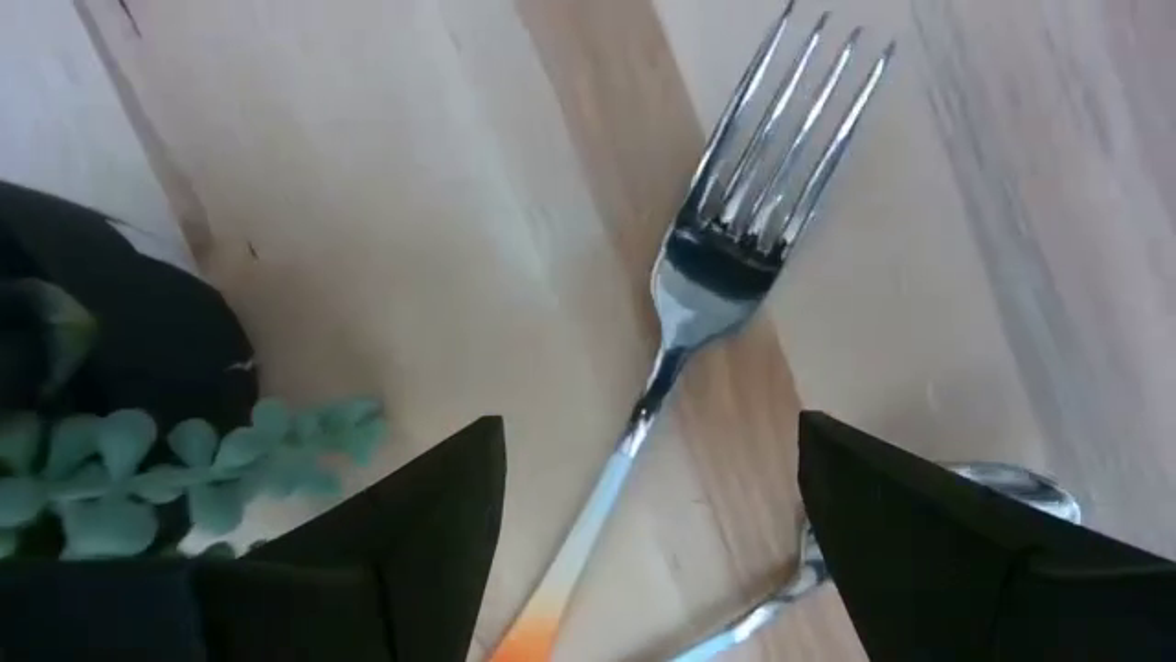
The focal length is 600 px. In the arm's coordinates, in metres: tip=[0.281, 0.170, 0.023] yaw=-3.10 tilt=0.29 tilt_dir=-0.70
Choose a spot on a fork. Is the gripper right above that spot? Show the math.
Fork: at (741, 221)
Spot straight below the gripper: (665, 400)
Offset right in the image ≈ 0.017 m
Offset up in the image ≈ 0.040 m
Image right, in the arm's axes = (cos(yaw), sin(yaw)) = (cos(-3.10), sin(-3.10)) = (-0.999, -0.042)
Image up, in the arm's axes = (-sin(yaw), cos(yaw)) = (0.042, -0.999)
Move = offset right · image right + offset up · image up = 0.017 · (-0.999, -0.042) + 0.040 · (0.042, -0.999) = (-0.015, -0.041) m
Target = tip + move = (0.281, 0.170) + (-0.015, -0.041) = (0.266, 0.129) m
Distance to move = √((-0.015)² + (-0.041)²) = 0.044 m
Lined up (within 0.02 m)? 0.044 ≥ 0.02, so no
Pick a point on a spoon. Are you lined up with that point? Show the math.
Spoon: at (1011, 479)
Spot straight below the gripper: (665, 400)
Offset right in the image ≈ 0.075 m
Offset up in the image ≈ -0.014 m
Image right, in the arm's axes = (cos(yaw), sin(yaw)) = (cos(-3.10), sin(-3.10)) = (-0.999, -0.042)
Image up, in the arm's axes = (-sin(yaw), cos(yaw)) = (0.042, -0.999)
Move = offset right · image right + offset up · image up = 0.075 · (-0.999, -0.042) + (-0.014) · (0.042, -0.999) = (-0.076, 0.011) m
Target = tip + move = (0.281, 0.170) + (-0.076, 0.011) = (0.205, 0.181) m
Distance to move = √((-0.076)² + 0.011²) = 0.077 m
Lined up (within 0.02 m)? 0.077 ≥ 0.02, so no
